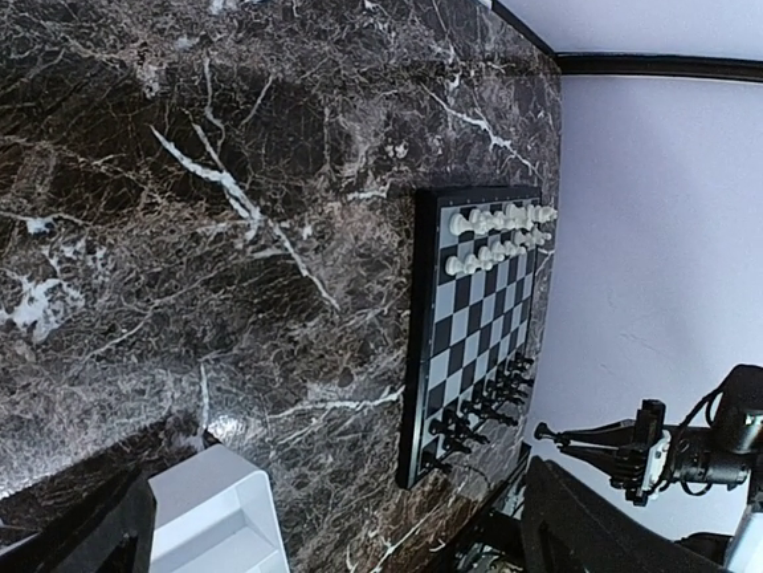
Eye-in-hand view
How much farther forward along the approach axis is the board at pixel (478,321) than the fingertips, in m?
0.314m.
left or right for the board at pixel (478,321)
Right.
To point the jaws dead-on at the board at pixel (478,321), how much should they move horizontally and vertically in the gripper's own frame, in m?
Right: 0.148m, down: 0.152m.
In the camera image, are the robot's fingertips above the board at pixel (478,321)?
No.
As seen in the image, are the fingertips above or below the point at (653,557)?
Above.
